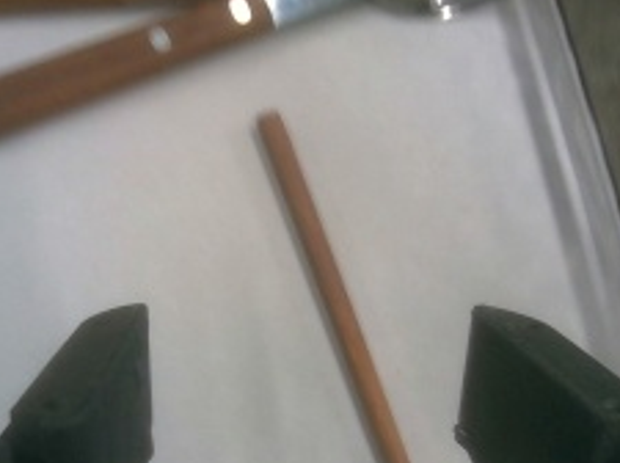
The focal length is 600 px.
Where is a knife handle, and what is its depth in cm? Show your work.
Pixel: (6, 103)
Opposite edges: (105, 39), (122, 86)
Size in pixels = √((122 - 105)² + (86 - 39)²) = 50 px
True size ≈ 1.4 cm
Distance = focal length × true size / size in pixels = 600 × 1.4 / 50 = 16.8 cm
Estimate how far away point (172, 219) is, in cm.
18.0
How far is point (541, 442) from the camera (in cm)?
7.9
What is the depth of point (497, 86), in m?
0.21
